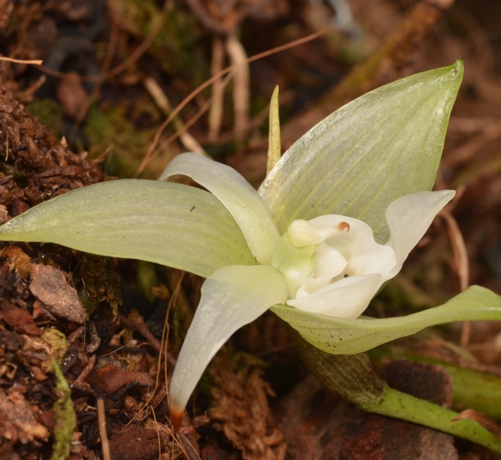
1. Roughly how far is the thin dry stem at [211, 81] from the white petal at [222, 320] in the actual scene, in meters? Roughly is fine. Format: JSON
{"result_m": 0.03}
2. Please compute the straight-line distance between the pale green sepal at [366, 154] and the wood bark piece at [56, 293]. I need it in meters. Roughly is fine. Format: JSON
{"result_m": 0.03}
